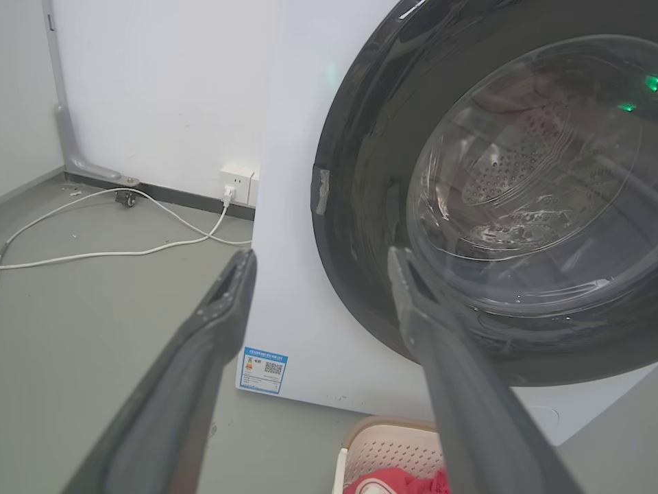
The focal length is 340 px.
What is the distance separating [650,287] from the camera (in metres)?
0.369

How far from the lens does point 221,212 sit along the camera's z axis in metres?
1.125

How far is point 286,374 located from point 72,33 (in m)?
1.006

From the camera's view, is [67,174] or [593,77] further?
[67,174]

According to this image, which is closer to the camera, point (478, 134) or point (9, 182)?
point (478, 134)

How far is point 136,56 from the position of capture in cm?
85.5

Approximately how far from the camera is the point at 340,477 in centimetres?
41.3

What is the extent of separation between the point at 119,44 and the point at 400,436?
42.82 inches

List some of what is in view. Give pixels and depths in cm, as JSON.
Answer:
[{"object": "wall outlet", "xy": [236, 180], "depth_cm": 104.1}]

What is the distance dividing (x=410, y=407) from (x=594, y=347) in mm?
303

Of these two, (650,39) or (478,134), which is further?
(478,134)

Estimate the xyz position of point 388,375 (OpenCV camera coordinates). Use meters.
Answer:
(0.096, 0.206, 0.542)

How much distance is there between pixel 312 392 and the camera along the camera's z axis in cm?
59.1

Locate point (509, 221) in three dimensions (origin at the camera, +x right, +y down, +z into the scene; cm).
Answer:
(23.0, -3.3, 42.4)

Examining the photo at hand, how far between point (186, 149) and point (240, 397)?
0.744m

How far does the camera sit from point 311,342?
0.511 meters

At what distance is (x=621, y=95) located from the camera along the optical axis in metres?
0.310

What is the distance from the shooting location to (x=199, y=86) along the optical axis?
897mm
